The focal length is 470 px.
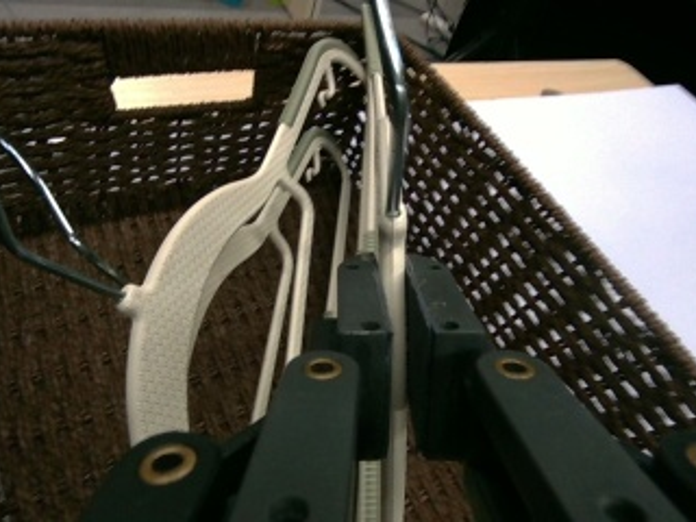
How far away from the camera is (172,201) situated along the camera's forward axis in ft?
1.005

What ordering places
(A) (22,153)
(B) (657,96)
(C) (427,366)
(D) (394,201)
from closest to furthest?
(C) (427,366) → (D) (394,201) → (A) (22,153) → (B) (657,96)

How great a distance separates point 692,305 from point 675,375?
269 mm

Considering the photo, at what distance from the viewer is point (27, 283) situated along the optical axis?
0.249 metres

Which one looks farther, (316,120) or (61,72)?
(316,120)

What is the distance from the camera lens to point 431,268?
0.359 feet

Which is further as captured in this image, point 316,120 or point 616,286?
point 316,120

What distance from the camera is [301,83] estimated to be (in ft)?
0.737

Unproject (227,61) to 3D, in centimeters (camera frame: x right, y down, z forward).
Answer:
(-6.6, -10.9, 25.9)

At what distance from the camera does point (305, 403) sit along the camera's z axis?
0.064 meters

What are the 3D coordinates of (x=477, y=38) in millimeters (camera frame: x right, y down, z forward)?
(425, -734, 1545)

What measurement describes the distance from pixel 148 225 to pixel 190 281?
191 mm

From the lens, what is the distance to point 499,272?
0.862 ft

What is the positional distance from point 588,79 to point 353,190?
1.701 feet

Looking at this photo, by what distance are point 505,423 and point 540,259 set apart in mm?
195

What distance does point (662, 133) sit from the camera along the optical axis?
590 mm

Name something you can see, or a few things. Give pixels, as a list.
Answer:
- white plastic hanger (383, 233)

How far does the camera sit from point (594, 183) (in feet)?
1.573
